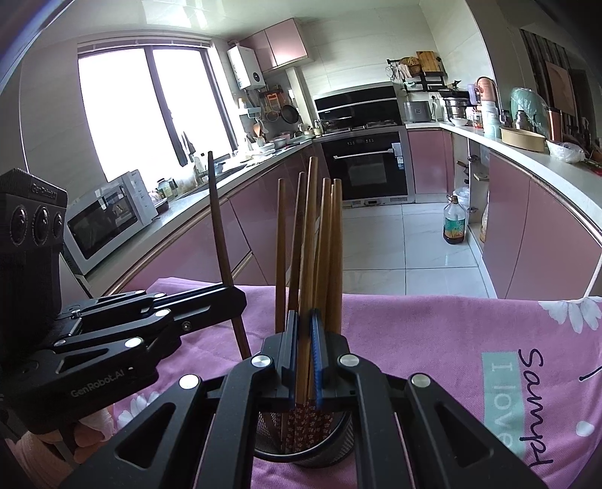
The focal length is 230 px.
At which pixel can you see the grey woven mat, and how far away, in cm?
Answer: I can't spot any grey woven mat.
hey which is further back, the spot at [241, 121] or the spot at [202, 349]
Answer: The spot at [241, 121].
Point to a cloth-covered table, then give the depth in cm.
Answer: [452, 357], 19 cm
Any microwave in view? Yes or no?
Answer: Yes.
